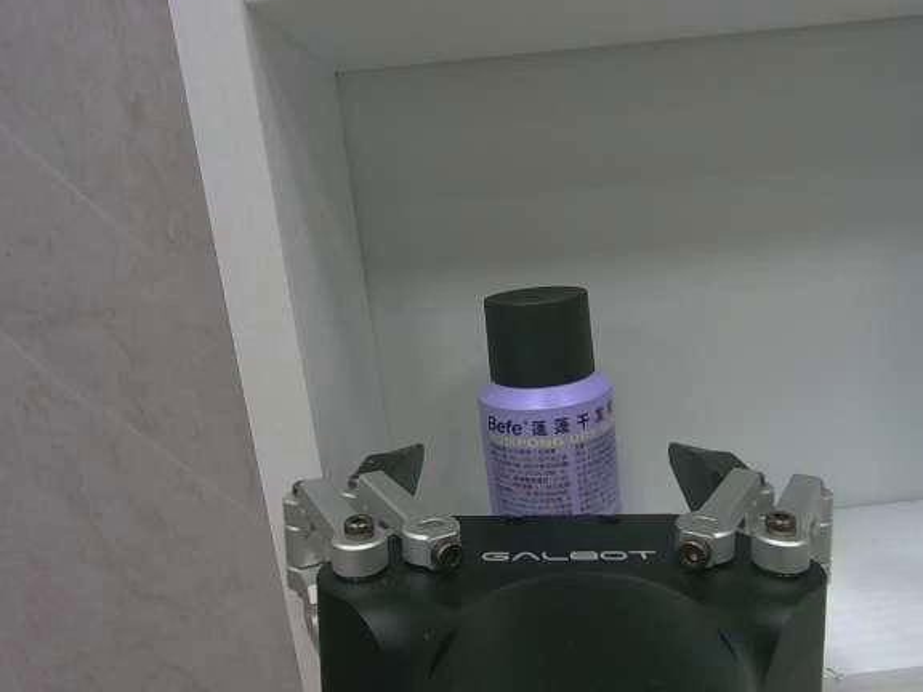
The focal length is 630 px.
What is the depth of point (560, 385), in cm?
19.4
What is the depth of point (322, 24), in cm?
17.6
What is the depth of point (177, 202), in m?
0.255
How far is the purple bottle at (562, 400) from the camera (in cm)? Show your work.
Real span ≈ 4.2 cm
Edges: (479, 406), (610, 398)
Span in pixels = √((610 - 479)² + (406 - 398)²) = 131 px
Depth = focal length × real span / span in pixels = 630 × 4.2 / 131 = 20.2 cm
